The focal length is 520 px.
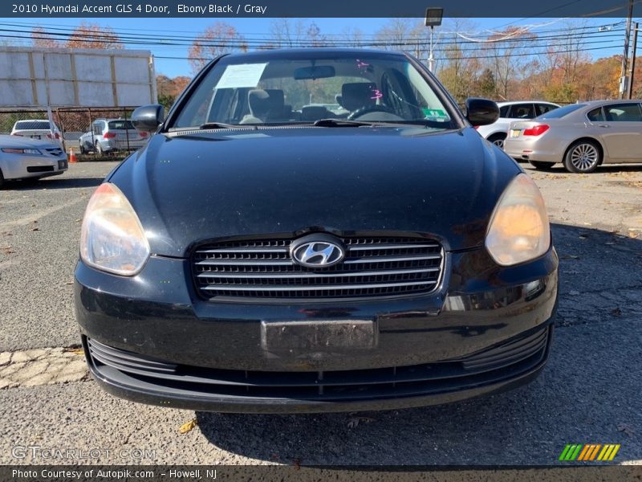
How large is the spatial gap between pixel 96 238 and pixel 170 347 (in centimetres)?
51

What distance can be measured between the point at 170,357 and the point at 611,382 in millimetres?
2035

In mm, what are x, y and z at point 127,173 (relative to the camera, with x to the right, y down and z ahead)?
(-799, -281, 2145)

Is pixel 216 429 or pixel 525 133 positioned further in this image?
pixel 525 133

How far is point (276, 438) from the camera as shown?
2.09 m

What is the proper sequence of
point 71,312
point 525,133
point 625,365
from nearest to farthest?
point 625,365, point 71,312, point 525,133

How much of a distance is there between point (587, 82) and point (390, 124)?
163ft

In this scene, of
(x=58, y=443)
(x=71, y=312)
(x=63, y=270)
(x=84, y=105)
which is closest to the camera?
(x=58, y=443)

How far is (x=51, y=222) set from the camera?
6.46 m

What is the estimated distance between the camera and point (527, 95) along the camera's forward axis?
47.7 metres

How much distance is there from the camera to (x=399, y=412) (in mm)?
2262

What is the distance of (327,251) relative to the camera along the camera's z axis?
1702 mm

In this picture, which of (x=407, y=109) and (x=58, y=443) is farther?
(x=407, y=109)

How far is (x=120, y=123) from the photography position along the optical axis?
19.3 meters

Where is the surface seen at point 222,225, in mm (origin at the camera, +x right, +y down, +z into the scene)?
(-332, -53, 1748)

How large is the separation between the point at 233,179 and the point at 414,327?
86 cm

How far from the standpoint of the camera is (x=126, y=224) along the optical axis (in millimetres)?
1849

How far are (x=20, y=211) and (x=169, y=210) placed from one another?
263 inches

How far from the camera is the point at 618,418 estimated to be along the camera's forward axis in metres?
2.17

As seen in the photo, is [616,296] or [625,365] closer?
[625,365]

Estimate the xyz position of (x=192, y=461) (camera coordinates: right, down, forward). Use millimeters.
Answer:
(-485, 830, 1952)

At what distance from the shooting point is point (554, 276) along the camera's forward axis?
1909 mm

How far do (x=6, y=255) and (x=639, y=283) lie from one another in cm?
536
